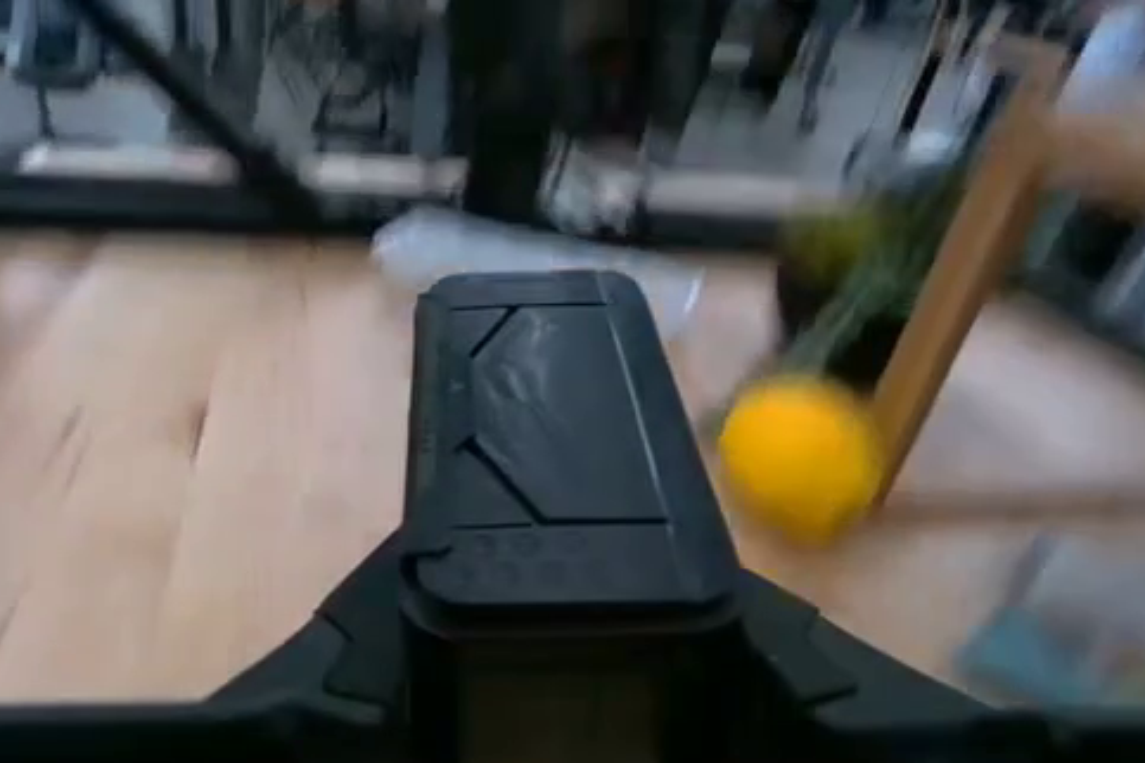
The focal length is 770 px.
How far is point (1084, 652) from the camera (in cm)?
23.6
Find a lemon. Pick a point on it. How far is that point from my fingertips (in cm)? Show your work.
Where the fingertips would meet: at (544, 552), depth ≈ 10.9 cm
Lemon: at (802, 460), depth ≈ 28.4 cm
Forward = object depth - fingertip depth = 28.4 - 10.9 = 17.5 cm
Right of the fingertips ≈ 11.3 cm
Down from the fingertips ≈ -0.4 cm
Total distance = √(forward² + right² + down²) = √(17.5² + 11.3² + (-0.4)²) = 20.8 cm
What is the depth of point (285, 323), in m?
0.403
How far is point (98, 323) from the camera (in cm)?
38.8
